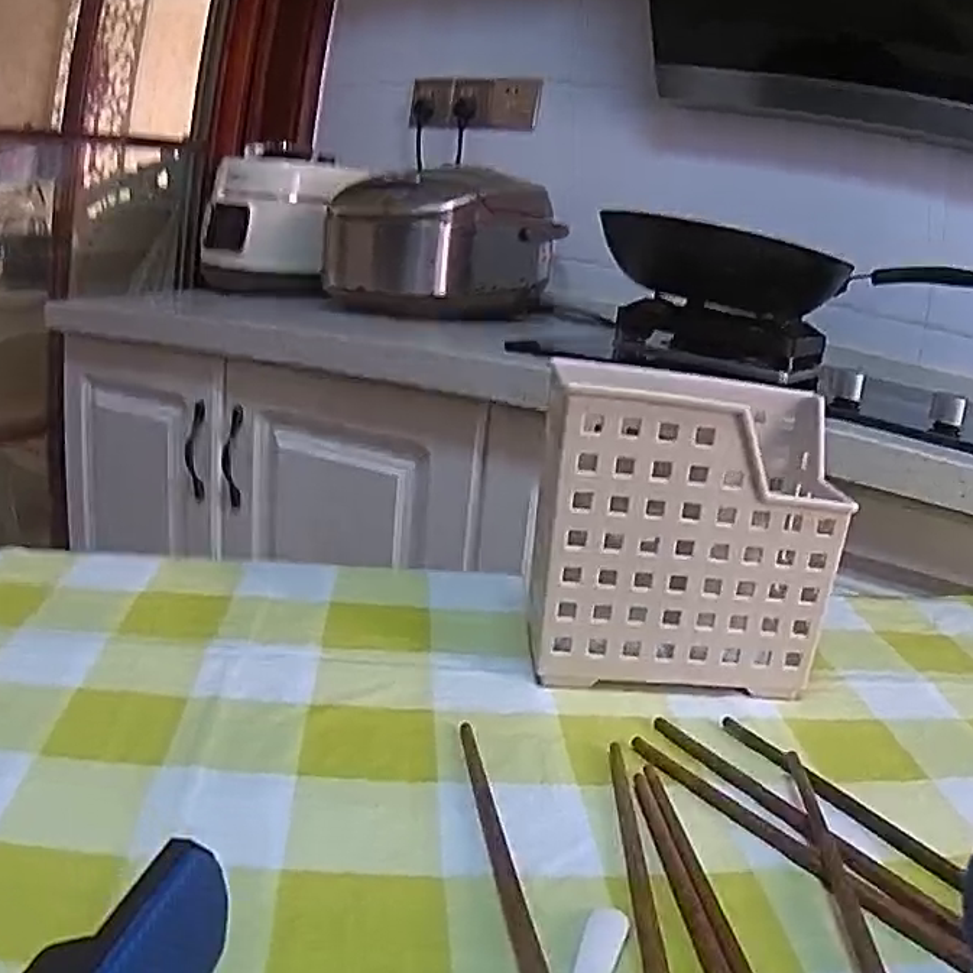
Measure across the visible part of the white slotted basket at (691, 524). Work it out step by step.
Physical span ≈ 14.6 cm
Opposite edges: (538, 519), (840, 555)
Span in the image = √((840 - 538)² + (555 - 519)²) = 304 px
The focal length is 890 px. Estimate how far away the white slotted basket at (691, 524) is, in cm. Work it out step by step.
Depth = focal length × physical span / span in the image = 890 × 14.6 / 304 = 42.7 cm
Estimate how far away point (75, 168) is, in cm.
119.4
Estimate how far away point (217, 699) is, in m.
0.37
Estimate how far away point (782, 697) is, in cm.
45.3
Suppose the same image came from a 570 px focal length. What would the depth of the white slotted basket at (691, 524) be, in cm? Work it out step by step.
Depth = focal length × physical span / span in the image = 570 × 14.6 / 304 = 27.4 cm
